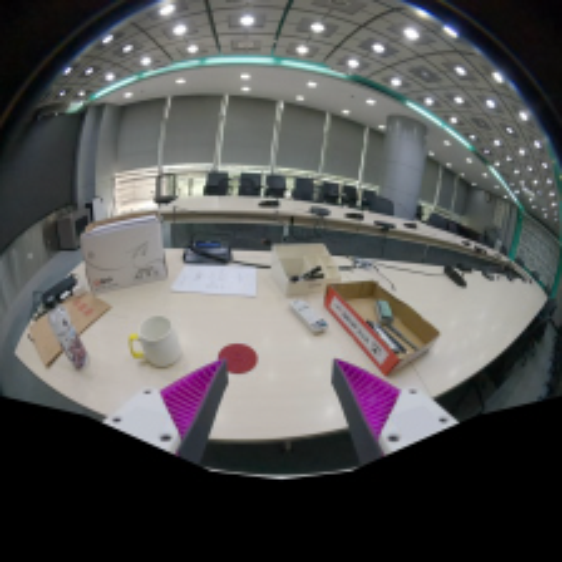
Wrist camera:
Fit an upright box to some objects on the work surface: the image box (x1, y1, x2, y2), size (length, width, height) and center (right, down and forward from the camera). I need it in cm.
- white mug: [128, 316, 181, 366]; [11.4, 9.9, 8.6]; [-28.3, 14.3, 40.7] cm

